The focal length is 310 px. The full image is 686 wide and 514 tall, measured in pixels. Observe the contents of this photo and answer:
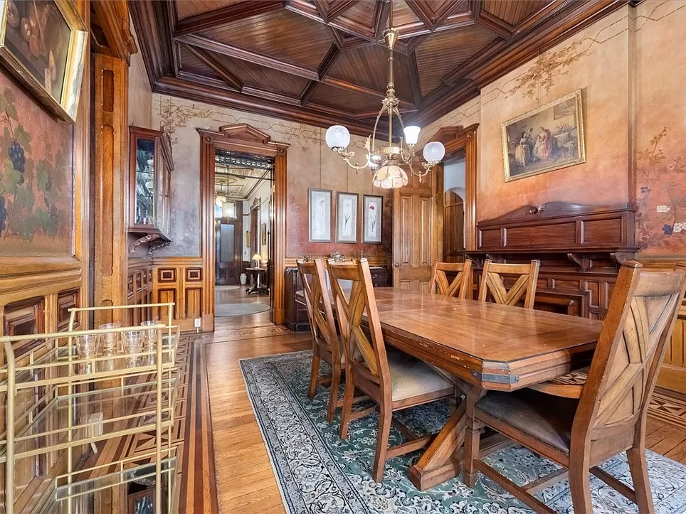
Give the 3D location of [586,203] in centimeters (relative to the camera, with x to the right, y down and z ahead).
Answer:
(228, -50, 281)

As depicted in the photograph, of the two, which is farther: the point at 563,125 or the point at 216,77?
the point at 216,77

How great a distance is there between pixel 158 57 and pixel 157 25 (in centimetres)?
53

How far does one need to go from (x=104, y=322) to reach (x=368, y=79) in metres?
3.99

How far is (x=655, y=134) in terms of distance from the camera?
242 centimetres

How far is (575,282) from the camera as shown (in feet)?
9.26

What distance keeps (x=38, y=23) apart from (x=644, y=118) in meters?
3.83

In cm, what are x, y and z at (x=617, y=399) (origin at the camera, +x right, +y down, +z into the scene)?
(92, 48, 100)

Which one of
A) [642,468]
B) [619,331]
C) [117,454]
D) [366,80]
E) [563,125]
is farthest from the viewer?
[366,80]

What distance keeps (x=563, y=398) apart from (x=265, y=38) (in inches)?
162

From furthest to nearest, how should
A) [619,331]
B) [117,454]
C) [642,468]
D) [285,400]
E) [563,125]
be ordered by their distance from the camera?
[563,125]
[285,400]
[117,454]
[642,468]
[619,331]

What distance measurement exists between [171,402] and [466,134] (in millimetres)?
4443

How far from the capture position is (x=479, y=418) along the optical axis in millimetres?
1313

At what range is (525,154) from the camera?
3358mm

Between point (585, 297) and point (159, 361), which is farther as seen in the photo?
point (585, 297)

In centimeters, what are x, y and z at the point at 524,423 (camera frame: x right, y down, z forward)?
(69, 63, 116)

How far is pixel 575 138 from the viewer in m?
2.90

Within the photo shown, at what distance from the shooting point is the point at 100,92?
86.6 inches

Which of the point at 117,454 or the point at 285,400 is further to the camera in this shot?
the point at 285,400

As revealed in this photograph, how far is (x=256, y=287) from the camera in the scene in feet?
30.8

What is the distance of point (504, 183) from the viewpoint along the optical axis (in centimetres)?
362

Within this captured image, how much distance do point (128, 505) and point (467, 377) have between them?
1.53 m

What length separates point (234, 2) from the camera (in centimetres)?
297
